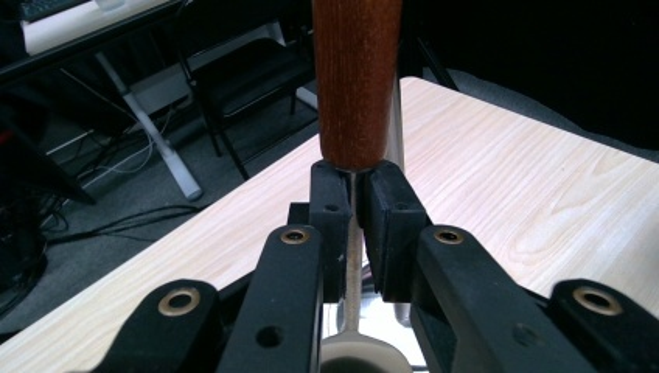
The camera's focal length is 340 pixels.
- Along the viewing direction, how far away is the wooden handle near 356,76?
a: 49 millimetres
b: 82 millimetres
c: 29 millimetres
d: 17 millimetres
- b
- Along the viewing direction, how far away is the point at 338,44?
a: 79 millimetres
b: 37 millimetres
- a
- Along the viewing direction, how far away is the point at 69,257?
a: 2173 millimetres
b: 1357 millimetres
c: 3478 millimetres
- b
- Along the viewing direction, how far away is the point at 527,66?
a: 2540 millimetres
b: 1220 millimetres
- b
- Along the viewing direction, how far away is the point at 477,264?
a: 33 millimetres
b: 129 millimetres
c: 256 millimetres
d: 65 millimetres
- d
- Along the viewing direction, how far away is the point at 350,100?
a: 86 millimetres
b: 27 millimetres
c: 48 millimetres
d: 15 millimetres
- a
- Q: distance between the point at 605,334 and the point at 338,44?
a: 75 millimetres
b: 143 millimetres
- a
